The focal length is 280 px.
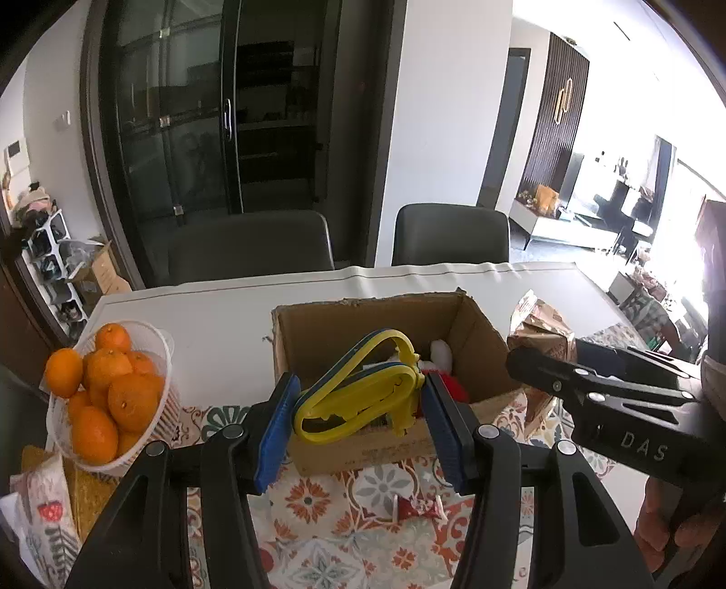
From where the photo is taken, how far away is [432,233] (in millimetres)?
672

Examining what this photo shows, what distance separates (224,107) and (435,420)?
1.437 m

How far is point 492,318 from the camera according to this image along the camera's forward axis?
1.755 feet

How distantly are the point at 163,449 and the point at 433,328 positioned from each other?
0.343 m

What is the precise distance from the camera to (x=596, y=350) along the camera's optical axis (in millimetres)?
130

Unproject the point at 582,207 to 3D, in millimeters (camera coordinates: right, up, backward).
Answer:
(2784, 1261, -2484)

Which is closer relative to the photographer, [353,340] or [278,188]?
[353,340]

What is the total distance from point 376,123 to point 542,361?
137.3cm

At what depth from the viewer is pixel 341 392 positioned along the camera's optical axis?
109mm

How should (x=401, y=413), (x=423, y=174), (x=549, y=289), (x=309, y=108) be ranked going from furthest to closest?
(x=309, y=108) → (x=423, y=174) → (x=549, y=289) → (x=401, y=413)

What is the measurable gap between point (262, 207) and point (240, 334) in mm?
2293

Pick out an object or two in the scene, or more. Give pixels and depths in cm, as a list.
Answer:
- open cardboard box (481, 326): 31.3 cm
- small red wrapped candy (418, 508): 25.9 cm

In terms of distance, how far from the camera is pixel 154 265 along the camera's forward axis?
1.395 meters

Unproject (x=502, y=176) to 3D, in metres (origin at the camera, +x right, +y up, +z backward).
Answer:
(1.572, 1.453, -2.526)

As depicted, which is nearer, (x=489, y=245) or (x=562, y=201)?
(x=489, y=245)

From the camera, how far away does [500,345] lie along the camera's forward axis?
0.920 feet

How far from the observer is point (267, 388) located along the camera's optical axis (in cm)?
38.4

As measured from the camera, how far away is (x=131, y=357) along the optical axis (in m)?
0.314
